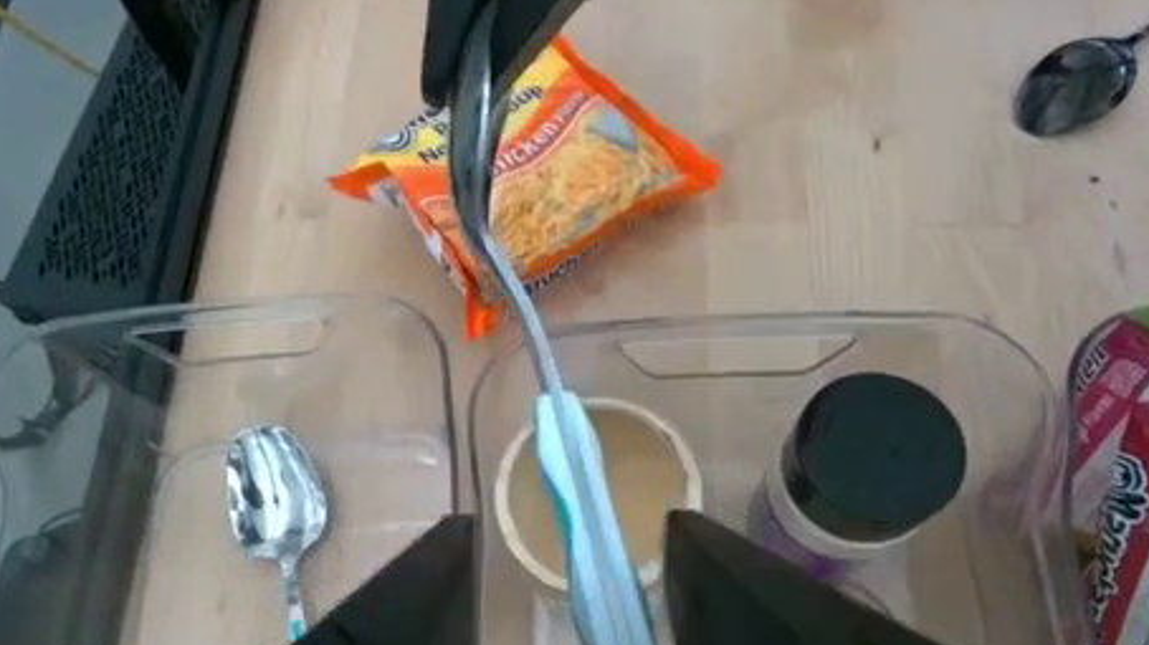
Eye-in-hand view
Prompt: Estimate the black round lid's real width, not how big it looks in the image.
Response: Approx. 1.9 inches.

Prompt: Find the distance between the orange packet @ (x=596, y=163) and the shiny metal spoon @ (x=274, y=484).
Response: Approx. 7.7 inches.

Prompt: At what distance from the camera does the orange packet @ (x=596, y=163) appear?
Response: Approx. 14.2 inches.

